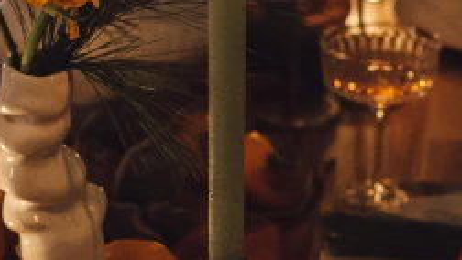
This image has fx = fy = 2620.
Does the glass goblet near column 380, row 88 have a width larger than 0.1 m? no
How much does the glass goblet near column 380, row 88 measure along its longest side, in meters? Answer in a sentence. The object referred to as the glass goblet near column 380, row 88 is roughly 0.14 m long.
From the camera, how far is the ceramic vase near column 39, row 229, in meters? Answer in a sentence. The distance from the camera to the ceramic vase near column 39, row 229 comes out to 1.84 m.
